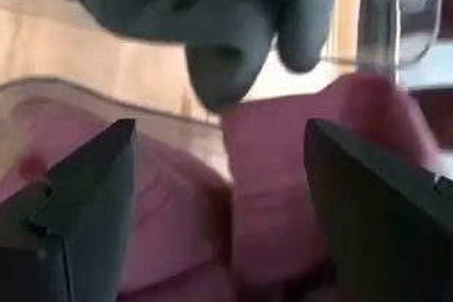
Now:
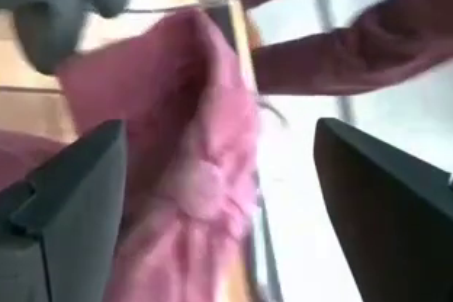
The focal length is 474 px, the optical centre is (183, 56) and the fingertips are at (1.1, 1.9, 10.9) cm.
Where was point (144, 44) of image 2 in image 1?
[317, 103]
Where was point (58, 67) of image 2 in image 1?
[225, 114]
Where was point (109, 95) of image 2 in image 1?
[275, 157]
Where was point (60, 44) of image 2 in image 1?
[234, 91]
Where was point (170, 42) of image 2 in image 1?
[348, 108]
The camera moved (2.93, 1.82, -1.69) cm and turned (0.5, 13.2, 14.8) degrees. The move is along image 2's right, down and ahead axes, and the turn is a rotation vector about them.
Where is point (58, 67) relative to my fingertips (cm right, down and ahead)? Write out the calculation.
Same point in image 1: (225, 114)
Lens distortion: small
Corrected for the turn = (225, 114) rotated by (-0.5, -13.2, -14.8) degrees = (131, 120)
Shift in x = 131 - 58 = 73 px
Pixels from centre = 131 - 183 = -52 px
Depth = (focal length * move right - pixels from centre * move ahead) / shift = (474 * 2.93 - (-52) * (-1.69)) / 73 = (1388.82 - 87.88) / 73 = 1300.94 / 73 = 17.8 cm
Right of the camera = (x - centre x) * depth / focal length = (58 - 183) * 17.8 / 474 = -4.7 cm
Down from the camera = (y - centre y) * depth / focal length = (67 - 56) * 17.8 / 474 = 0.4 cm
From the fingertips = (right, down, depth) - fingertips = (-4.7, 0.4, 17.8) - (1.1, 1.9, 10.9) = (-5.8, -1.5, 6.9) cm
Between the fingers? no
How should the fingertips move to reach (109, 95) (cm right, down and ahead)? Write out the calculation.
Same point in image 1: (275, 157)
Lens distortion: small
Corrected for the turn = (275, 157) rotated by (-0.5, -13.2, -14.8) degrees = (189, 146)
Shift in x = 189 - 109 = 80 px
Pixels from centre = 189 - 183 = 6 px
Depth = (focal length * move right - pixels from centre * move ahead) / shift = (474 * 2.93 - 6 * (-1.69)) / 80 = (1388.82 - (-10.14)) / 80 = 1398.96 / 80 = 17.5 cm
Right of the camera = (x - centre x) * depth / focal length = (109 - 183) * 17.5 / 474 = -2.7 cm
Down from the camera = (y - centre y) * depth / focal length = (95 - 56) * 17.5 / 474 = 1.4 cm
From the fingertips = (right, down, depth) - fingertips = (-2.7, 1.4, 17.5) - (1.1, 1.9, 10.9) = (-3.8, -0.5, 6.6) cm
Between the fingers? no
